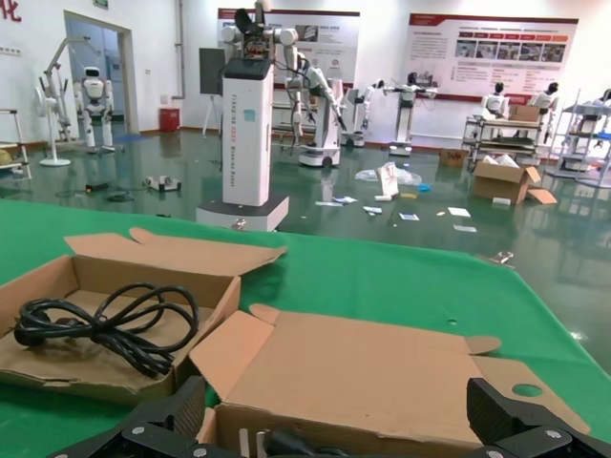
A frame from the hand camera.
Tell me which of the plug at pixel (277,443) and the surface at (57,426) sits nearer to the lens.
The plug at pixel (277,443).

Using depth, how far is the surface at (298,278) from the plug at pixel (277,443)? Answer in cm. Roughly is fine. Say it as you would aloud.
Thirty-six centimetres.

Let me know the depth of the surface at (509,52). Answer in cm. Roughly is fine. Say it as you would aloud.
Five hundred ninety-four centimetres.

From where this photo was taken, how far away is the surface at (73,392)? Answer in cm. Roughly is fine. Say it as you would aloud.
Thirty-four centimetres.

I'd like the distance from the camera to the surface at (285,265). Answer in cm. Roughly is fine. Say it as you would aloud.
Sixty-five centimetres.

What distance is the surface at (514,79) from the camera at? Answer in cm. Roughly is fine. Say it as you would aloud.
Six hundred two centimetres.

